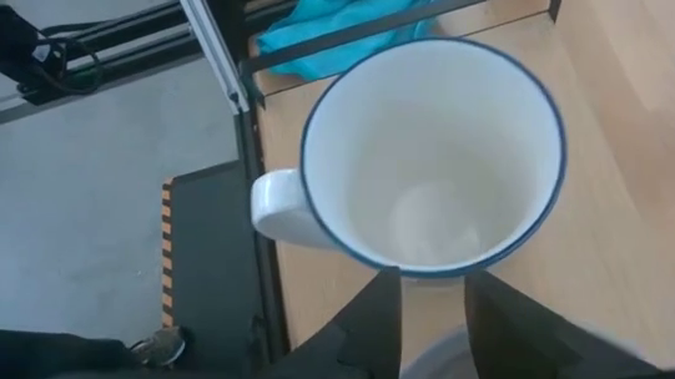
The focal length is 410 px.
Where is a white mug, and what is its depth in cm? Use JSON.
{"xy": [432, 156], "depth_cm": 16.8}
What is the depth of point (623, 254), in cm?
21.4
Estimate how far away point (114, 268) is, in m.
1.324
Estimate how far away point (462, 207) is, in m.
0.173
